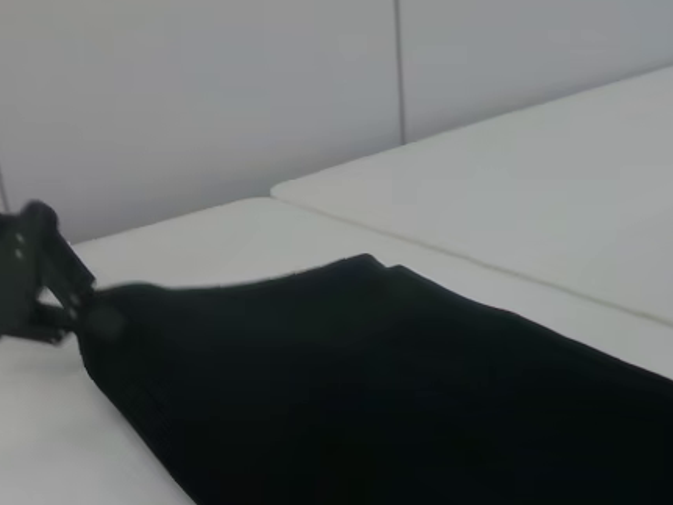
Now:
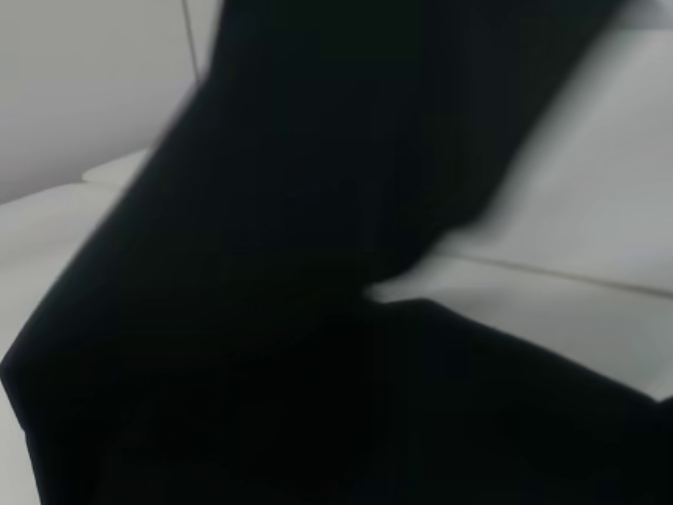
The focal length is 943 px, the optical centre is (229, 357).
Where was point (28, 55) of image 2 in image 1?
[229, 63]
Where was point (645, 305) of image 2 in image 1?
out of view
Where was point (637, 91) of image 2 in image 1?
out of view
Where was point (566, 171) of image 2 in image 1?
out of view
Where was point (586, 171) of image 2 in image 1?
out of view
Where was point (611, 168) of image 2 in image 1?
out of view
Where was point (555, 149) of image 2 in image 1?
out of view
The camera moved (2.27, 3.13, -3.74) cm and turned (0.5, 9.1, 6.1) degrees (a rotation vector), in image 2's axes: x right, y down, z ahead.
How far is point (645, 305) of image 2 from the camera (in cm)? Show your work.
Same point in image 1: out of view, so can't triangulate
Estimated depth ≈ 45.6 cm
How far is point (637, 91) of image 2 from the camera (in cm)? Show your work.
Same point in image 1: out of view, so can't triangulate
Estimated depth ≈ 82.3 cm
